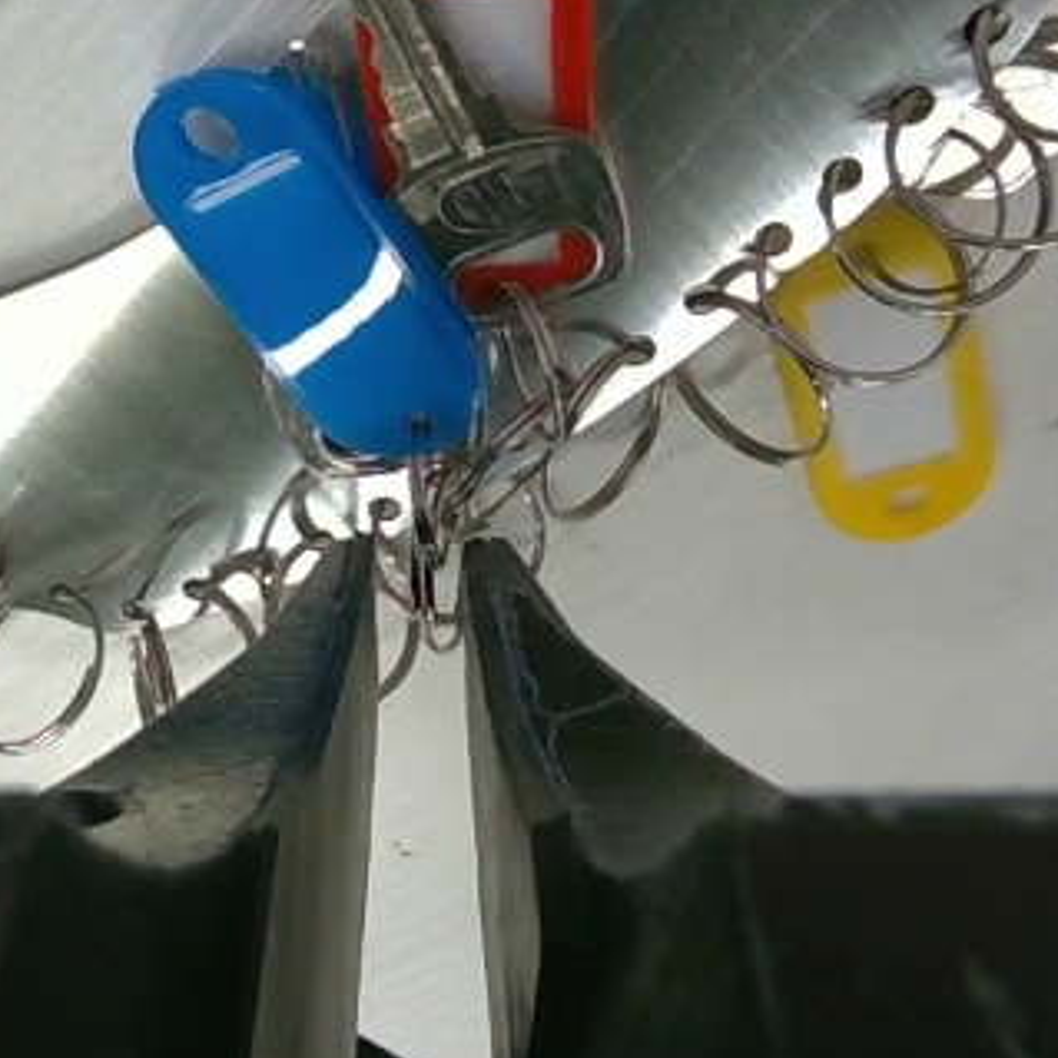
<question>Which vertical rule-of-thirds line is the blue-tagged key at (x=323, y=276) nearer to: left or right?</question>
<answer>Left.</answer>
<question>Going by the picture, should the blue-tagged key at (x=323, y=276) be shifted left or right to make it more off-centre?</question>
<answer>Left.</answer>
